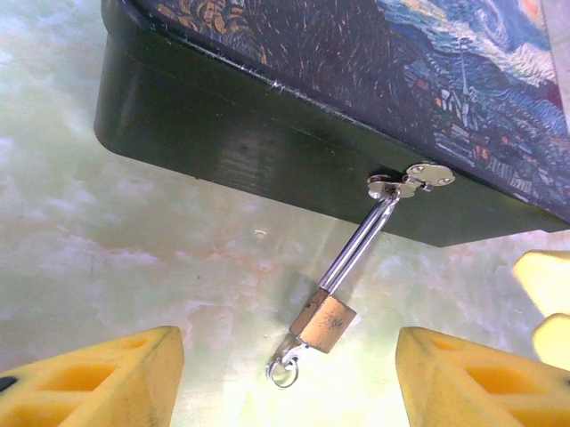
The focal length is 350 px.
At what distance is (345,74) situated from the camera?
0.375 feet

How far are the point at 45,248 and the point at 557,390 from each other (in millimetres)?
157

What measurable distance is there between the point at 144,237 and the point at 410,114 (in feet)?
0.391

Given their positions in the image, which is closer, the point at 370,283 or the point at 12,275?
the point at 12,275

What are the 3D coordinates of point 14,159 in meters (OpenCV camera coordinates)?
(-0.104, -0.021, 0.134)

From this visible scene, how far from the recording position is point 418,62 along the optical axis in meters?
0.140

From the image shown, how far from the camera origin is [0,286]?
12.3 centimetres

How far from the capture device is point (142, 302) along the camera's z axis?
145 millimetres

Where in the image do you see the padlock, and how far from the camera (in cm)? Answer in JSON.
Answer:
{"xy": [326, 323], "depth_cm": 16.6}

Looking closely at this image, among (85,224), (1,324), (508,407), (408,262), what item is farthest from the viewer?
(408,262)

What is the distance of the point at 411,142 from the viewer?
124 mm

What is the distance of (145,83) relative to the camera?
10.7 centimetres

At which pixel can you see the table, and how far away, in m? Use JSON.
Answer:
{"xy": [115, 240], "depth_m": 0.145}

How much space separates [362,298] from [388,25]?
0.143m

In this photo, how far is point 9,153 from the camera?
0.133m

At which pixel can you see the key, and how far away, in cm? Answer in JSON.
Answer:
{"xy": [285, 363], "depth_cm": 17.1}

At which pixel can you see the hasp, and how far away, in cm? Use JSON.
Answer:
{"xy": [410, 180], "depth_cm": 14.2}

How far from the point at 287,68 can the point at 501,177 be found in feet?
0.366

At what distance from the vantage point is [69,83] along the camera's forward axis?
150 millimetres

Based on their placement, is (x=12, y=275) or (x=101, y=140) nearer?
(x=12, y=275)

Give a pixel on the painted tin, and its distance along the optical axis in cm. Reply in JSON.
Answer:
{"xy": [267, 152], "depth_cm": 14.1}

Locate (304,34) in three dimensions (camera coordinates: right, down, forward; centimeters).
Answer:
(0.6, -5.6, 10.9)
